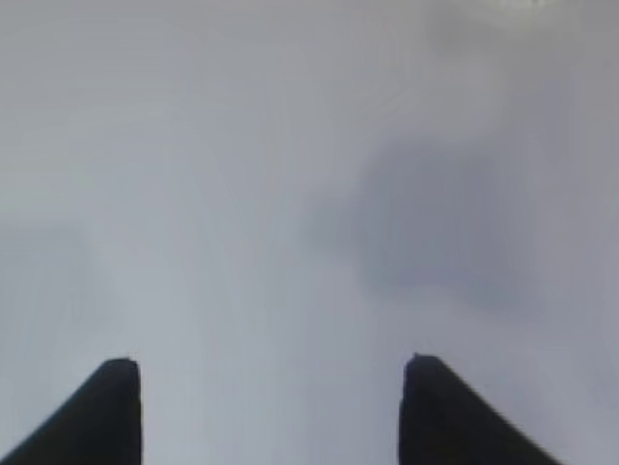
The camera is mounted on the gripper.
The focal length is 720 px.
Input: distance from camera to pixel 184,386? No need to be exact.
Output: 29 centimeters
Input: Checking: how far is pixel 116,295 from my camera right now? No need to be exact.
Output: 30 centimeters
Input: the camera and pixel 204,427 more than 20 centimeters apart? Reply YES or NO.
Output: YES
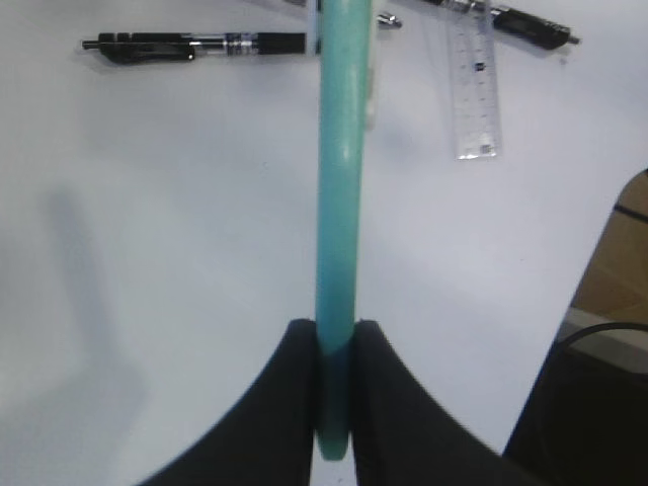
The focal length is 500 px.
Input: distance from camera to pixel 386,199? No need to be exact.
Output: 29 centimeters
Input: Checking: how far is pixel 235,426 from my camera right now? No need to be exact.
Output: 8 centimeters
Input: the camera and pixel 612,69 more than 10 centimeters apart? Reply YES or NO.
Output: YES
